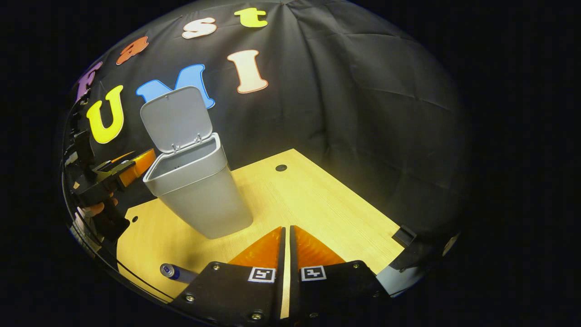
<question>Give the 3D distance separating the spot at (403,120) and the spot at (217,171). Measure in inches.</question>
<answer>I get 28.5 in.</answer>
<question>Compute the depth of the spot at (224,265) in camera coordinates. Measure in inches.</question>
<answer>Roughly 2.5 in.</answer>
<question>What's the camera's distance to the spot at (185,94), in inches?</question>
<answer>11.5 in, roughly.</answer>
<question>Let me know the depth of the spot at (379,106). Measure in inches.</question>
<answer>I'd estimate 20.5 in.</answer>
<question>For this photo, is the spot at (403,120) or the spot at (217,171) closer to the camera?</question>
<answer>I'd say the spot at (217,171).</answer>
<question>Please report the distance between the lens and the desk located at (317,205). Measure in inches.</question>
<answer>Close to 18.6 in.</answer>
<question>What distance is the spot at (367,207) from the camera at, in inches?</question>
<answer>That's 16.5 in.</answer>
